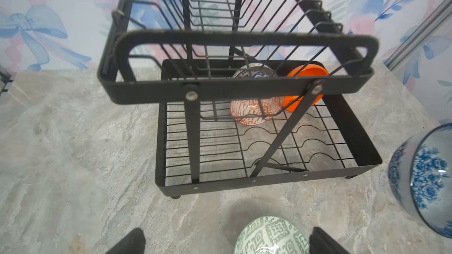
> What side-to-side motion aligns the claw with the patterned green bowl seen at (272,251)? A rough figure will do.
7 centimeters to the right.
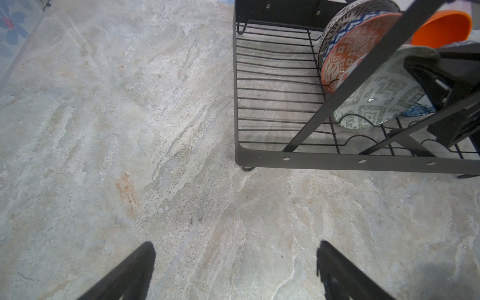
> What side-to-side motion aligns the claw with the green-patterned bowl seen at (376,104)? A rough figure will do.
22 centimeters to the right.
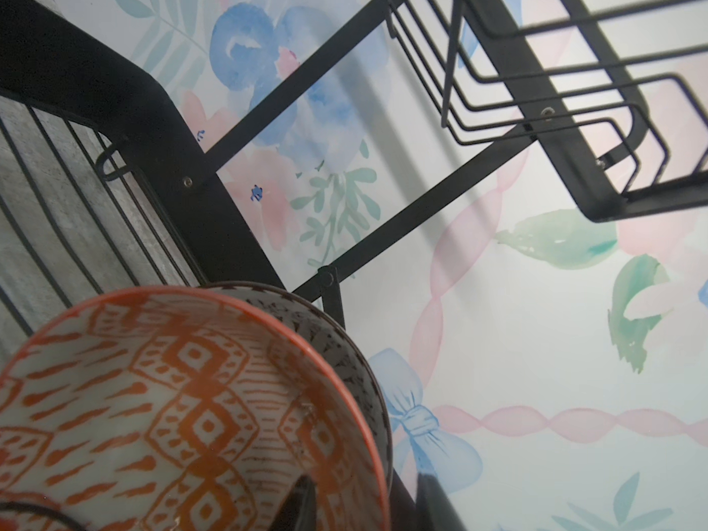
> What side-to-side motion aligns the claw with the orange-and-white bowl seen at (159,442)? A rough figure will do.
8 centimeters to the left.
